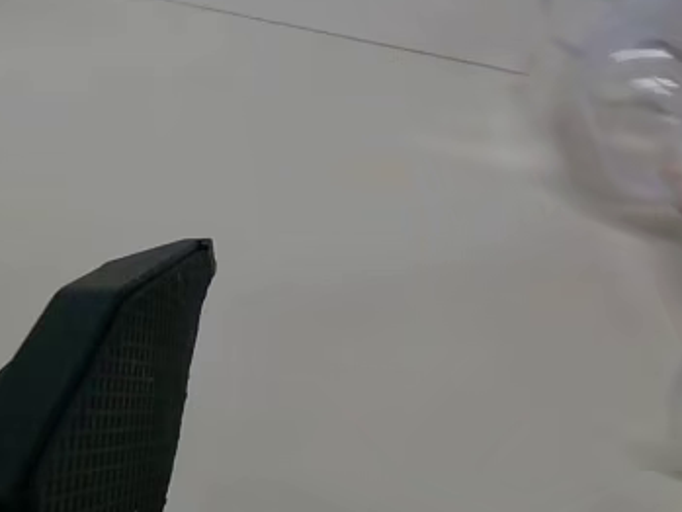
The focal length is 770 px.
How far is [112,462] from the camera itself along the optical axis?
2.87 inches

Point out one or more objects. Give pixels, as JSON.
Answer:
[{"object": "wine glass", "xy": [653, 112]}]

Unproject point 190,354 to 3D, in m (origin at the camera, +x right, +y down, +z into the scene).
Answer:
(-0.018, 0.012, 0.099)

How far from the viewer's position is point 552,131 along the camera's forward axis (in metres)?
0.288

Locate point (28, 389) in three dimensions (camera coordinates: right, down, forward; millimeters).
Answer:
(-26, 11, 67)

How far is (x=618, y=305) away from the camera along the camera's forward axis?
22.1 centimetres

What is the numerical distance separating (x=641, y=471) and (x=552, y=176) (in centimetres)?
12.3

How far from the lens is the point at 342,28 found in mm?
356

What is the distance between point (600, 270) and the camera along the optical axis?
233 mm

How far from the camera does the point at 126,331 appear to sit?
0.077 metres

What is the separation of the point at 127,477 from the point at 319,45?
28.8 centimetres

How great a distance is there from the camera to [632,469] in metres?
0.176

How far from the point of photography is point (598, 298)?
0.223m
